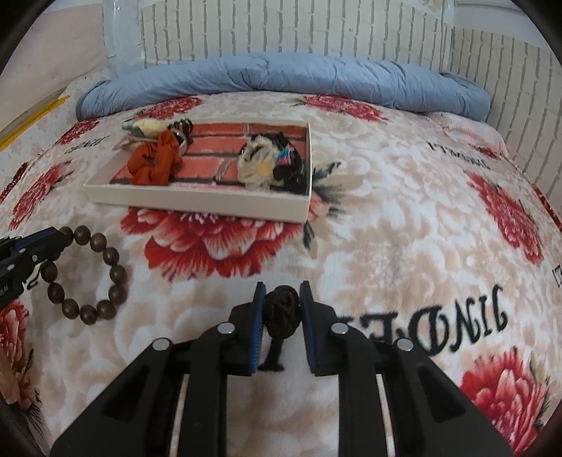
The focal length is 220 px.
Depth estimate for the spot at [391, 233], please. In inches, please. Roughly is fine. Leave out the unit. 9
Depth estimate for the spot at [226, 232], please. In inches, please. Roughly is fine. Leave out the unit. 9
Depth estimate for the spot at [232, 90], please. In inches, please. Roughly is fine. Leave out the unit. 26
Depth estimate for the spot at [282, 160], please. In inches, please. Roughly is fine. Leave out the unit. 10
